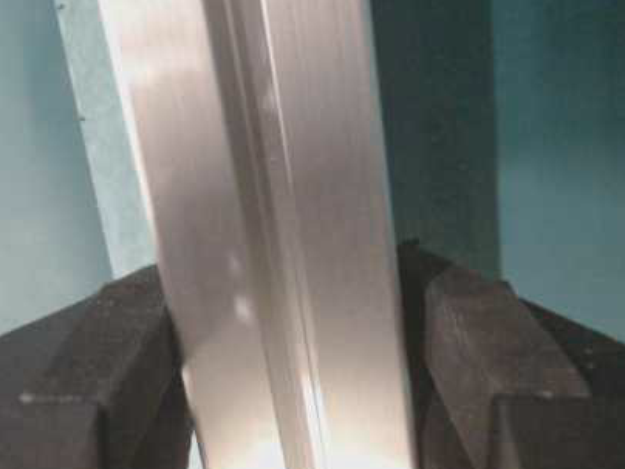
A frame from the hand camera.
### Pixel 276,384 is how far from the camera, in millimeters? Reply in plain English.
Measured from the camera, pixel 276,384 is 130 millimeters away.

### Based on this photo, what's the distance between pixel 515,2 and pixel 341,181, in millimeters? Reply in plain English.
The distance from pixel 515,2 to pixel 341,181 is 62 millimeters.

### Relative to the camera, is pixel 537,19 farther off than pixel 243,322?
Yes

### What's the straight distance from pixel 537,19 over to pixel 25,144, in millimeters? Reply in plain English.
The real-world distance between pixel 537,19 and pixel 25,144 is approximately 89 millimeters.

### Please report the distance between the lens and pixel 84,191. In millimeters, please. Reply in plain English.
Measured from the camera, pixel 84,191 is 177 millimeters away.

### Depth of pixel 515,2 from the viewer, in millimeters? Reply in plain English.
The depth at pixel 515,2 is 165 millimeters.

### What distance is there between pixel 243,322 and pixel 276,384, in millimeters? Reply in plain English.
As the crow flies, pixel 243,322 to pixel 276,384 is 10 millimeters.

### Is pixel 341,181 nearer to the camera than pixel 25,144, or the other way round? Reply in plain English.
For pixel 25,144 versus pixel 341,181, closer to the camera is pixel 341,181.

